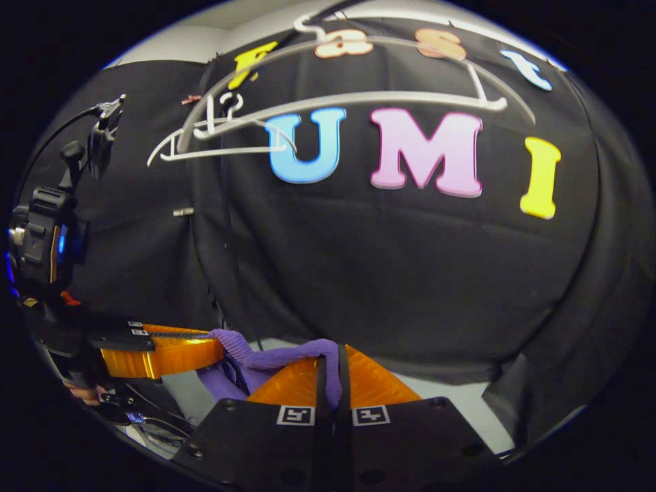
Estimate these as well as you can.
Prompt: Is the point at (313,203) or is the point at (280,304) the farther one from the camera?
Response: The point at (280,304).

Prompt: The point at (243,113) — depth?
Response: About 0.698 m.

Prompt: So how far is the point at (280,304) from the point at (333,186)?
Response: About 0.719 m.

